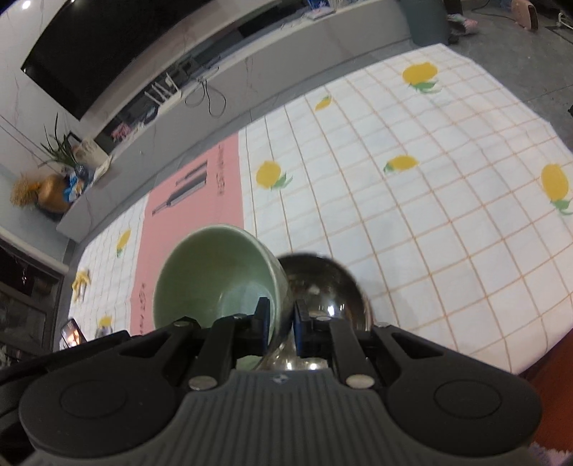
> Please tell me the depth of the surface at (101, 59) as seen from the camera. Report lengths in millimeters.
1062 millimeters
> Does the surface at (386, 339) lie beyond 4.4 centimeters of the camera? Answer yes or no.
yes
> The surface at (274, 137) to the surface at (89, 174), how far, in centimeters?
190 centimeters
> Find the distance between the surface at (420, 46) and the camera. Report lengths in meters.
1.06 meters
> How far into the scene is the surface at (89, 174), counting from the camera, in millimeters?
1645 millimeters
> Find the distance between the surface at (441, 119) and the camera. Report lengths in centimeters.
33 centimeters
